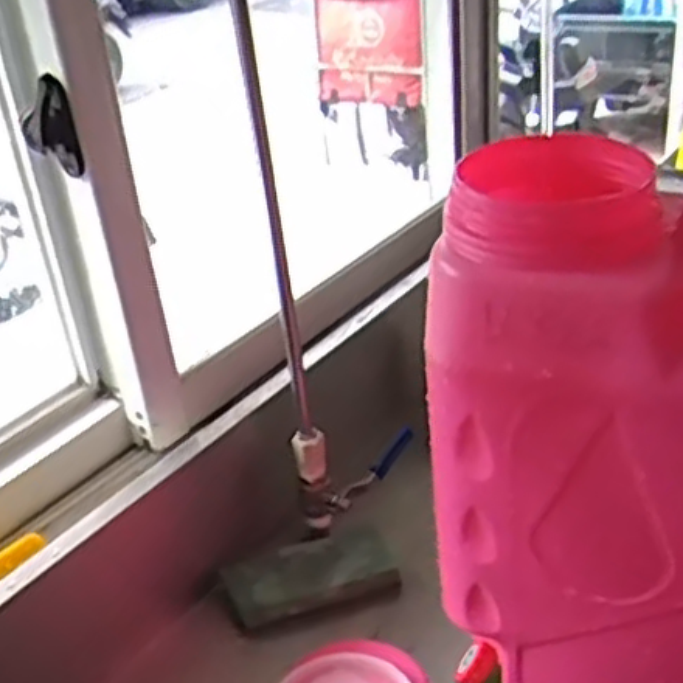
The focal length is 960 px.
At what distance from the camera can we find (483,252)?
51.9 centimetres

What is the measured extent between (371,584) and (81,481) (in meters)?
0.267

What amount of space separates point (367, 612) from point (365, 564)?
41 millimetres

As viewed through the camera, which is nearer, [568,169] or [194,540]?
[568,169]

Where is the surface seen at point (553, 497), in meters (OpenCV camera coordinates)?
(0.122, 0.090, 0.544)

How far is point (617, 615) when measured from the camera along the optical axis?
0.557 meters

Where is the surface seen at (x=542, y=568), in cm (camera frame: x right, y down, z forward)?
(12.2, 13.8, 56.9)

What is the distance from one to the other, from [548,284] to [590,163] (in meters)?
0.122

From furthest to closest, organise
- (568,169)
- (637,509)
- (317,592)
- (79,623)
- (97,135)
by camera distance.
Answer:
1. (79,623)
2. (317,592)
3. (97,135)
4. (568,169)
5. (637,509)

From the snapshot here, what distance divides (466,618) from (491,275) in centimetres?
24.9

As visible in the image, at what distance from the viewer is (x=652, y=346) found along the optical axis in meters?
0.484

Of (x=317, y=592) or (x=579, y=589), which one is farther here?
(x=317, y=592)

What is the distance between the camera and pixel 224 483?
0.945 meters

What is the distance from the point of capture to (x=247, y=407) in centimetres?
85.4

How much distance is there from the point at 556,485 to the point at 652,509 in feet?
0.180

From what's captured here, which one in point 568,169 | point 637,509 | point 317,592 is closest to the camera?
point 637,509

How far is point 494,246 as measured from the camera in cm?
51.4

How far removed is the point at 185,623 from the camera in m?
0.838

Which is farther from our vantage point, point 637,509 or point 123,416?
point 123,416

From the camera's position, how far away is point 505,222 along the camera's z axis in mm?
507

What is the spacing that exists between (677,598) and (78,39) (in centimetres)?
54.1

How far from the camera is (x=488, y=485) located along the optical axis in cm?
55.9

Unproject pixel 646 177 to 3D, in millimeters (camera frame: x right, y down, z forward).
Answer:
(174, -93, 549)
